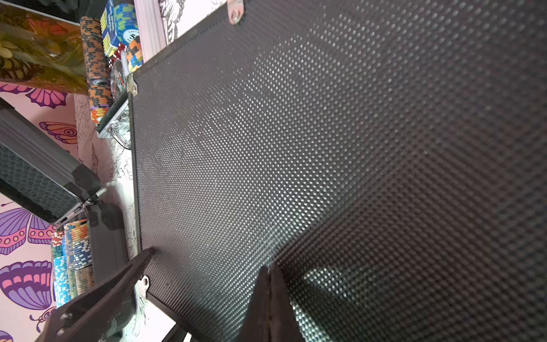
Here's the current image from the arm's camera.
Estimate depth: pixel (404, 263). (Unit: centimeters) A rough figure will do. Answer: The depth is 7 cm.
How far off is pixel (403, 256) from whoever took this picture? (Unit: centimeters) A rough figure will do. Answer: Pixel (403, 256) sits about 7 cm away.
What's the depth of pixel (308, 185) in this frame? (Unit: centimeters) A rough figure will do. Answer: Maybe 9 cm.
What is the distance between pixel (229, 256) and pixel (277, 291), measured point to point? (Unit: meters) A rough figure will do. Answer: My estimate is 0.05 m.
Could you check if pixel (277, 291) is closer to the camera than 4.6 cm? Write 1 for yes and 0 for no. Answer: 0
